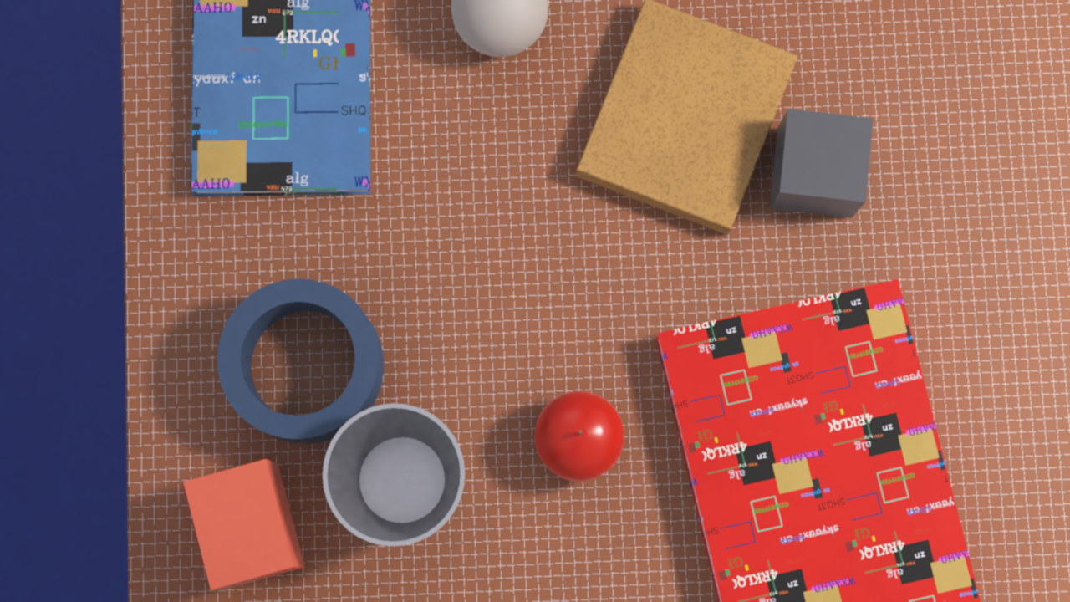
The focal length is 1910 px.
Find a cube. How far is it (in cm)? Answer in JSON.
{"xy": [821, 163], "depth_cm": 127.2}
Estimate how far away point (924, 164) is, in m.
1.330
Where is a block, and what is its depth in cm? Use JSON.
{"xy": [243, 524], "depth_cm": 123.7}
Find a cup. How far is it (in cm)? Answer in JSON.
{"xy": [394, 474], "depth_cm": 129.7}
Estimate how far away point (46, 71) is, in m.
2.113
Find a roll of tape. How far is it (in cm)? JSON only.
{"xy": [267, 313], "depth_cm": 127.6}
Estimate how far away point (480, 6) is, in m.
1.282
